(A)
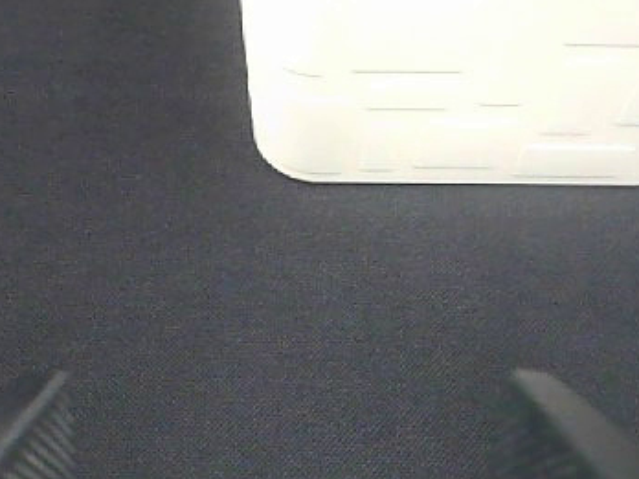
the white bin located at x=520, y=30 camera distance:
36 cm
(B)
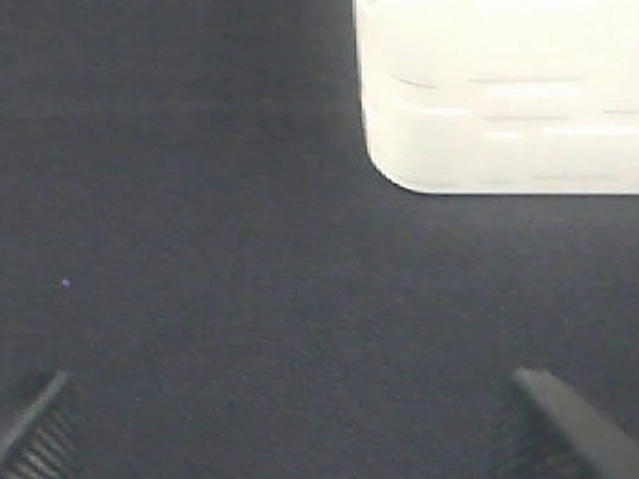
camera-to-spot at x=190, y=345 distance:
40 cm
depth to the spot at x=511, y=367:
39 cm
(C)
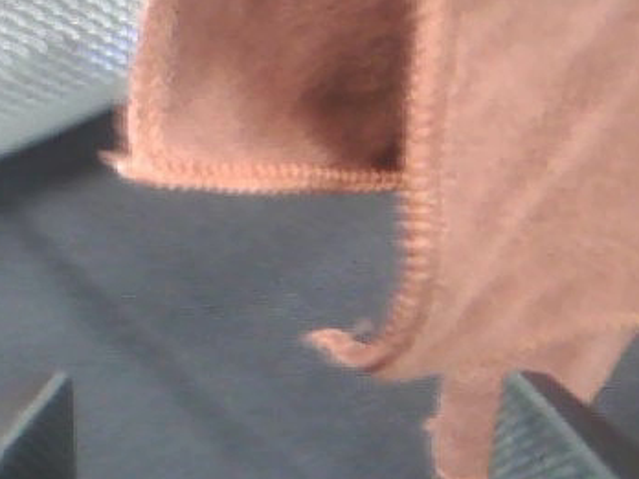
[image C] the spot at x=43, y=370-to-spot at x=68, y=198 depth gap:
7 cm
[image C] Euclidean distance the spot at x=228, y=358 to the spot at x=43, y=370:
9 cm
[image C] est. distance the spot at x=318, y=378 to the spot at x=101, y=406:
10 cm
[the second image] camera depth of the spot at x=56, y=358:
40 cm
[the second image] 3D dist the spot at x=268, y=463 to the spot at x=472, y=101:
17 cm
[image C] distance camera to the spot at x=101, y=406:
43 cm
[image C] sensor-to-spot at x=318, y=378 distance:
45 cm
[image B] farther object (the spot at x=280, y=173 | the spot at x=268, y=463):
The spot at x=280, y=173
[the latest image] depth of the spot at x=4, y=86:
48 cm
